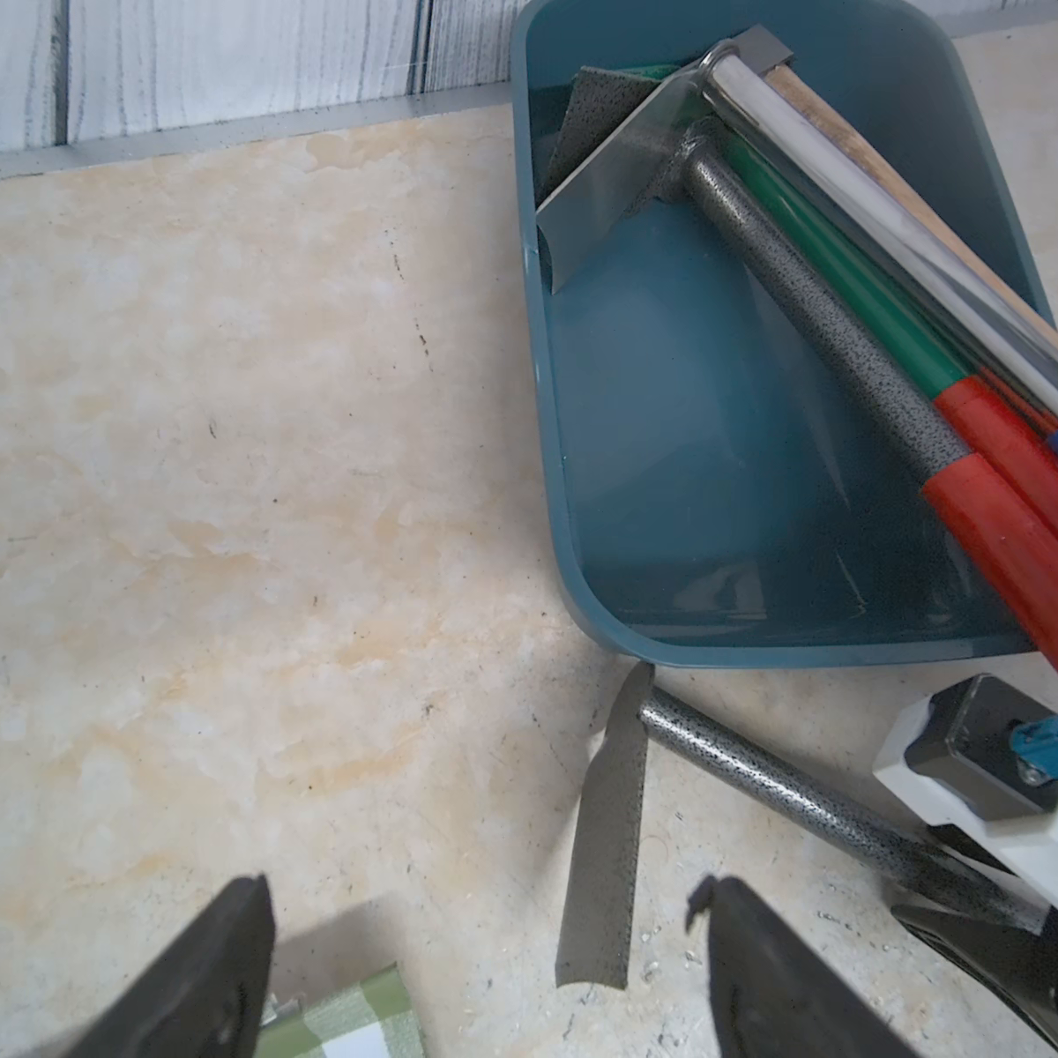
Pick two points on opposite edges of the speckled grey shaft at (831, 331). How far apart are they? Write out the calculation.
Physical span ≈ 19.0 cm
Edges: (685, 159), (946, 466)
Span in pixels = √((946 − 685)² + (466 − 159)²) = 403 px
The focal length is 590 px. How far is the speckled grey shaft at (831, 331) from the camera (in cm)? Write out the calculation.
Depth = focal length × physical span ÷ span in pixels = 590 × 19.0 ÷ 403 = 27.8 cm
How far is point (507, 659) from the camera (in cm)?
29.1
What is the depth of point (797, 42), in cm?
33.1
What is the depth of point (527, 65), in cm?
31.5
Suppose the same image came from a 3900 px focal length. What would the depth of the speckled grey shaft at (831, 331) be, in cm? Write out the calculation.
Depth = focal length × physical span ÷ span in pixels = 3900 × 19.0 ÷ 403 = 183.9 cm
